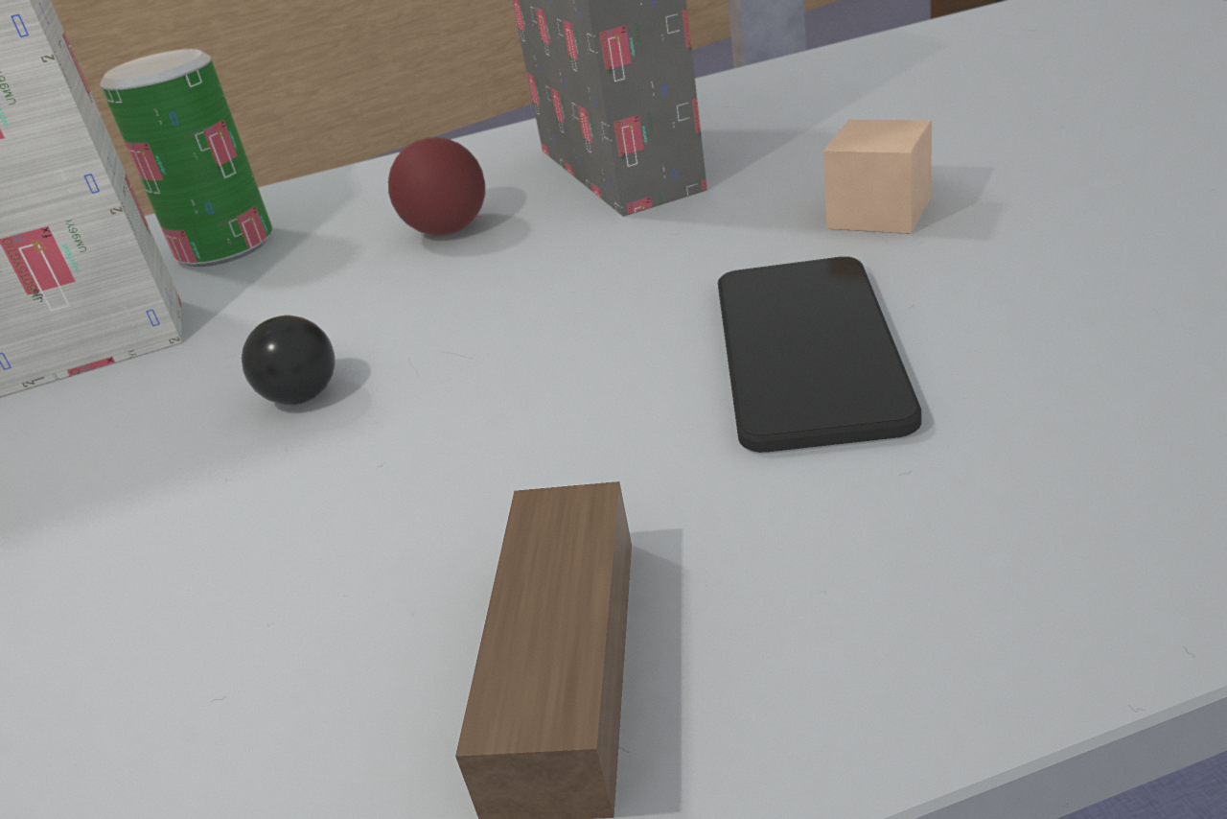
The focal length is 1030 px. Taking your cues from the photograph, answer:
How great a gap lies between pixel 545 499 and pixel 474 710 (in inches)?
3.61

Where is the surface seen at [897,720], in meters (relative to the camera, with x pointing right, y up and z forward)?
(0.081, -0.089, 0.296)

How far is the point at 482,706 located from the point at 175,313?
0.397 metres

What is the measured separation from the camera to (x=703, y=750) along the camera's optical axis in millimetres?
298

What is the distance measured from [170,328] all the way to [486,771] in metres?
0.389

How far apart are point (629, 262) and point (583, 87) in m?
0.120

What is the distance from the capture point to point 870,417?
40.5 centimetres

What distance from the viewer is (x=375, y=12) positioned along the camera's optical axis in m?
3.219

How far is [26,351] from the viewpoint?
0.549m

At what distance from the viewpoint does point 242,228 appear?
0.661 m

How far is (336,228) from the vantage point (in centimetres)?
68.7

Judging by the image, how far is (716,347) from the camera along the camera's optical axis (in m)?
0.483

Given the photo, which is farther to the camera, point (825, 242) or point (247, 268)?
point (247, 268)

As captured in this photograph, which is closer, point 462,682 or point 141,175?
point 462,682

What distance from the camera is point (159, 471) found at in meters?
0.469

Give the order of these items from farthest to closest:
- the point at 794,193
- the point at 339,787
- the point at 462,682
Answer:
the point at 794,193, the point at 462,682, the point at 339,787

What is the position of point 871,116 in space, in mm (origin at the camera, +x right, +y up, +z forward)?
(177, 201, 706)

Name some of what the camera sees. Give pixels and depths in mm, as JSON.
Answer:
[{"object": "block", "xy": [551, 660], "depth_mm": 296}]
